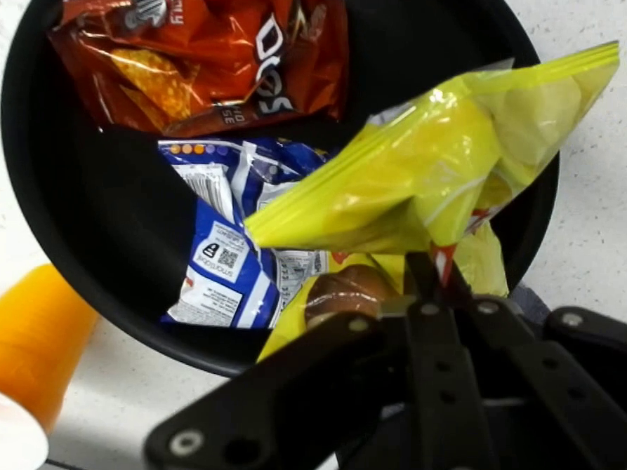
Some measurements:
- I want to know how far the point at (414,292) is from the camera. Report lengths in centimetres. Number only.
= 14.0
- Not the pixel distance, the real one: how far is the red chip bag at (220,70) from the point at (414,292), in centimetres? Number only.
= 14.9
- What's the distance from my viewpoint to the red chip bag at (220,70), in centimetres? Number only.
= 23.5
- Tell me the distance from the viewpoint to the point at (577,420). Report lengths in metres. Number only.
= 0.079
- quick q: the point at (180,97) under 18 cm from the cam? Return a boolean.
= False
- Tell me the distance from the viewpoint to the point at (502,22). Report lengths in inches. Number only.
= 8.3
